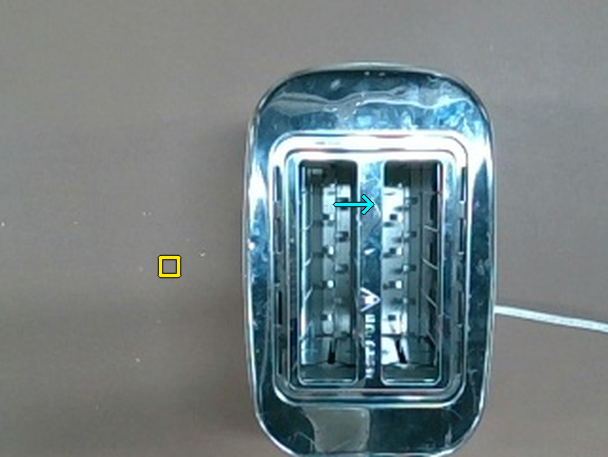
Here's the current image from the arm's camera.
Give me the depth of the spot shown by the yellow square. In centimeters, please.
About 64.1 centimetres from the camera.

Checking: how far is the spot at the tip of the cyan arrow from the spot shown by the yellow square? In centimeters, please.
~25.1 centimetres

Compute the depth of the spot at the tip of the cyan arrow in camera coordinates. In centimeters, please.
It's 45.1 centimetres away.

